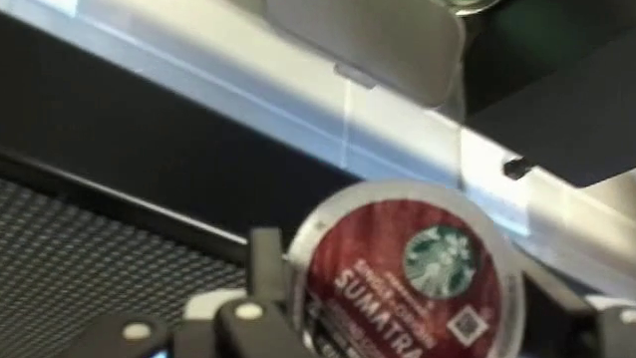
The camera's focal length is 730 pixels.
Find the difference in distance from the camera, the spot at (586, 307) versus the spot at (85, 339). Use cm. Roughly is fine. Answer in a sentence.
Compared with the spot at (85, 339), the spot at (586, 307) is farther from the lens by 2 centimetres.

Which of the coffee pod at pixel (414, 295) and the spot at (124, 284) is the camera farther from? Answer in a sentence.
Of the coffee pod at pixel (414, 295) and the spot at (124, 284), the more distant from the viewpoint is the spot at (124, 284).

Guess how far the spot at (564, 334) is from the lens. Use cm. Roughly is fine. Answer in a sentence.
By my estimate, the spot at (564, 334) is 13 centimetres from the camera.

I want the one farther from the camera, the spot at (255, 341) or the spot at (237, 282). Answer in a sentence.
Comparing how far the spot at (255, 341) and the spot at (237, 282) are from the camera, the farther is the spot at (237, 282).

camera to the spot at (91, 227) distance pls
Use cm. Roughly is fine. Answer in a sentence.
The distance from the camera to the spot at (91, 227) is 25 centimetres.

